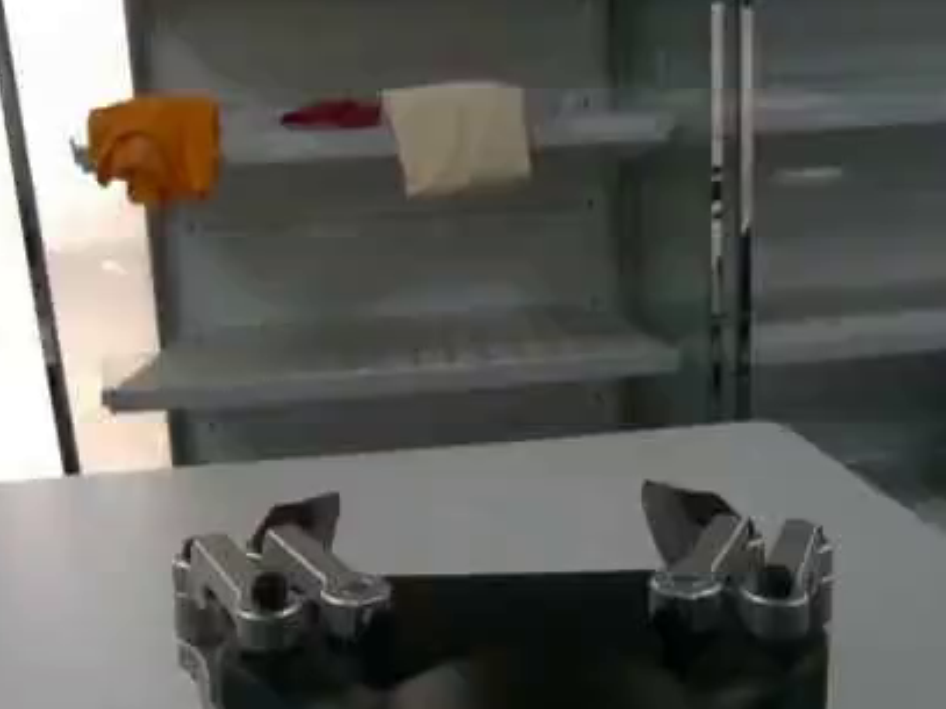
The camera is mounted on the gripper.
How about the fabric at (456, 124), does it exceed 9 cm across? Reply YES or NO.
Answer: YES.
What's the z-distance of the fabric at (456, 124) from the camera? Measure in cm. Just the number.
Answer: 113.9
